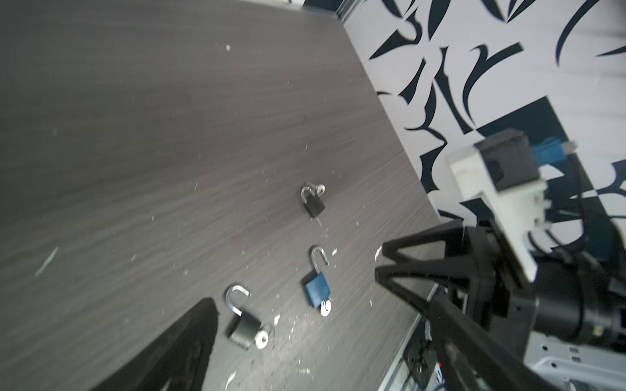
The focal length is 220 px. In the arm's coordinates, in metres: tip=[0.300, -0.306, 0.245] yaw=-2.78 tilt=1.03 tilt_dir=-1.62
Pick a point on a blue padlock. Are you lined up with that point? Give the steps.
Blue padlock: pixel (318, 291)
Going straight down, the gripper lands at: (214, 303)
Offset right in the image ≈ 0.145 m
Offset up in the image ≈ 0.014 m
Image right, in the arm's axes = (cos(yaw), sin(yaw)) = (cos(-2.78), sin(-2.78)) = (-0.935, -0.354)
Image up, in the arm's axes = (-sin(yaw), cos(yaw)) = (0.354, -0.935)
Move = offset right · image right + offset up · image up = 0.145 · (-0.935, -0.354) + 0.014 · (0.354, -0.935) = (-0.131, -0.064) m
Goal = tip + move = (0.300, -0.306) + (-0.131, -0.064) = (0.169, -0.370) m
Distance to move = √((-0.131)² + (-0.064)²) = 0.146 m
Lined up (within 0.02 m)? 0.146 ≥ 0.02, so no
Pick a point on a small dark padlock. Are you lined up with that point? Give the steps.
Small dark padlock: pixel (311, 192)
Going straight down, the gripper lands at: (214, 303)
Offset right in the image ≈ 0.133 m
Offset up in the image ≈ 0.169 m
Image right, in the arm's axes = (cos(yaw), sin(yaw)) = (cos(-2.78), sin(-2.78)) = (-0.935, -0.354)
Image up, in the arm's axes = (-sin(yaw), cos(yaw)) = (0.354, -0.935)
Move = offset right · image right + offset up · image up = 0.133 · (-0.935, -0.354) + 0.169 · (0.354, -0.935) = (-0.065, -0.205) m
Goal = tip + move = (0.300, -0.306) + (-0.065, -0.205) = (0.235, -0.511) m
Distance to move = √((-0.065)² + (-0.205)²) = 0.215 m
Lined up (within 0.02 m)? 0.215 ≥ 0.02, so no
